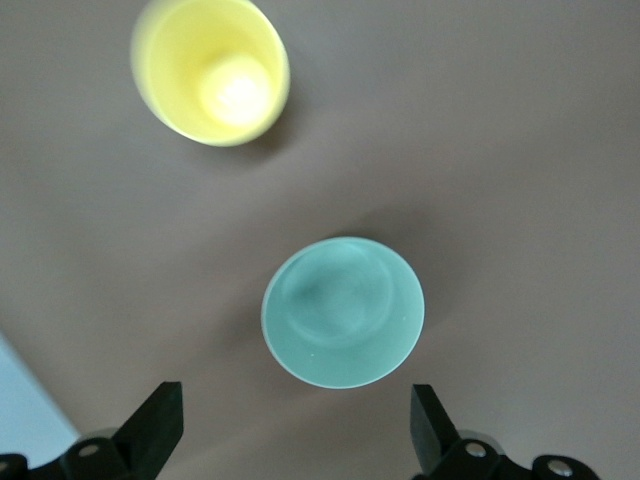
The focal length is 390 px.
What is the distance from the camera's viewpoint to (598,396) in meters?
0.37

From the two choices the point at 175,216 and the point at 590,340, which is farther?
the point at 590,340

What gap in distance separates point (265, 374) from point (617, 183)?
1.099 feet

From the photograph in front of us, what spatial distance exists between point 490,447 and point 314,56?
25.7 centimetres

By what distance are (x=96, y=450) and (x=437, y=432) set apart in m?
0.10

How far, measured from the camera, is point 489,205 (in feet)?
1.02

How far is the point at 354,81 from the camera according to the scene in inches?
10.96

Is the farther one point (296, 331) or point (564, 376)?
point (564, 376)

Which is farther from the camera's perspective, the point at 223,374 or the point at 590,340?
the point at 590,340

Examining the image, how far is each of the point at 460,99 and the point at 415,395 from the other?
0.23 metres

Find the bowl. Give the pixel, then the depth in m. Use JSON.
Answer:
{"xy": [342, 311], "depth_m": 0.323}

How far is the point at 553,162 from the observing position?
30.7 centimetres

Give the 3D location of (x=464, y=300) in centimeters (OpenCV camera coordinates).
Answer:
(12.2, 4.8, 33.3)

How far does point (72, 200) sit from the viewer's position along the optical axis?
0.28 meters

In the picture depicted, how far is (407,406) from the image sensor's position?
357 mm

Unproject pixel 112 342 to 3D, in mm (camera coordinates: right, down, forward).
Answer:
(-173, 81, 316)

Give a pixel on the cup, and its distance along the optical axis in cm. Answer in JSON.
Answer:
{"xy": [211, 68], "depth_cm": 24.8}

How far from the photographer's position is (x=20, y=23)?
252mm

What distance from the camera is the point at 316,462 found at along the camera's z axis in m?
0.36
